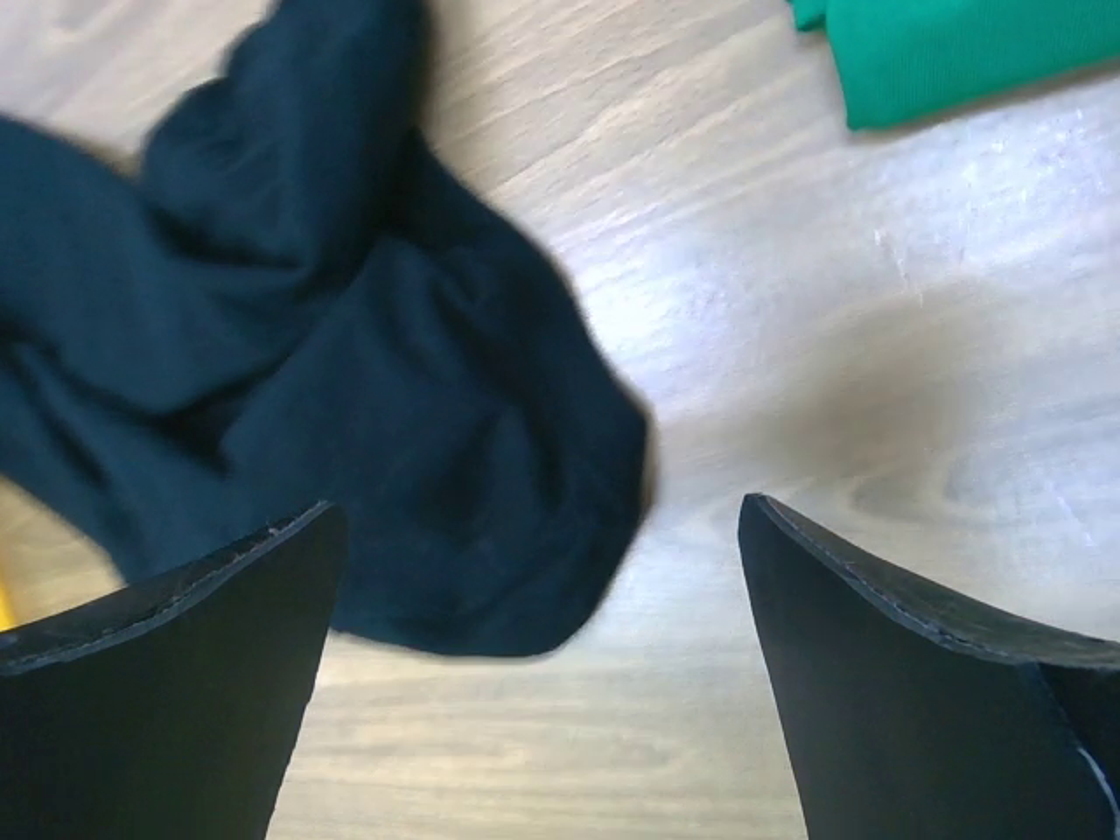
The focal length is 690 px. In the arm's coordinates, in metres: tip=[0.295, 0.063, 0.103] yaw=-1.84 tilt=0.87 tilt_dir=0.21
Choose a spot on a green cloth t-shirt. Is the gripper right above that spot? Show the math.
Green cloth t-shirt: at (912, 56)
Where the gripper would land: (663, 459)
Gap right in the picture: about 0.066 m
Gap up in the picture: about 0.098 m
Picture right, in the arm's axes = (cos(yaw), sin(yaw)) = (cos(-1.84), sin(-1.84)) = (-0.266, -0.964)
Picture up, in the arm's axes = (-sin(yaw), cos(yaw)) = (0.964, -0.266)
Move = gap right * picture right + gap up * picture up = 0.066 * (-0.266, -0.964) + 0.098 * (0.964, -0.266) = (0.077, -0.090) m
New position = tip + move = (0.295, 0.063) + (0.077, -0.090) = (0.372, -0.027) m
Length of the move = sqrt(0.077^2 + (-0.090)^2) = 0.118 m
Lined up (within 0.02 m)? 0.118 >= 0.02, so no
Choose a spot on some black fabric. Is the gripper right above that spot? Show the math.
Black fabric: at (266, 328)
Where the gripper would land: (663, 459)
Gap right in the picture: about -0.142 m
Gap up in the picture: about 0.044 m
Picture right, in the arm's axes = (cos(yaw), sin(yaw)) = (cos(-1.84), sin(-1.84)) = (-0.266, -0.964)
Picture up, in the arm's axes = (-sin(yaw), cos(yaw)) = (0.964, -0.266)
Move = gap right * picture right + gap up * picture up = -0.142 * (-0.266, -0.964) + 0.044 * (0.964, -0.266) = (0.080, 0.125) m
New position = tip + move = (0.295, 0.063) + (0.080, 0.125) = (0.375, 0.188) m
Length of the move = sqrt(0.080^2 + 0.125^2) = 0.148 m
Lined up (within 0.02 m)? 0.148 >= 0.02, so no
